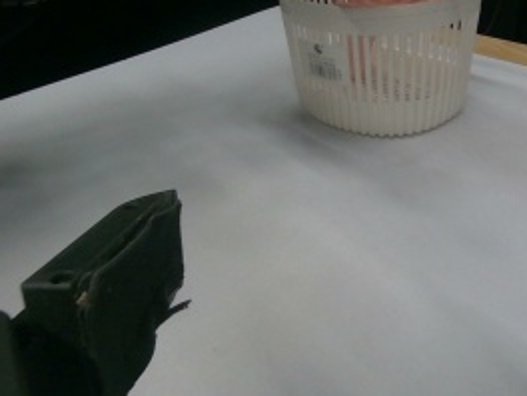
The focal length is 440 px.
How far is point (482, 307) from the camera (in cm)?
21.1
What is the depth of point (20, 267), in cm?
26.8
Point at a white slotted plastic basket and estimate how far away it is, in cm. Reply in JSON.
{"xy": [382, 49], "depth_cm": 28.9}
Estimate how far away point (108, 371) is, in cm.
6.7
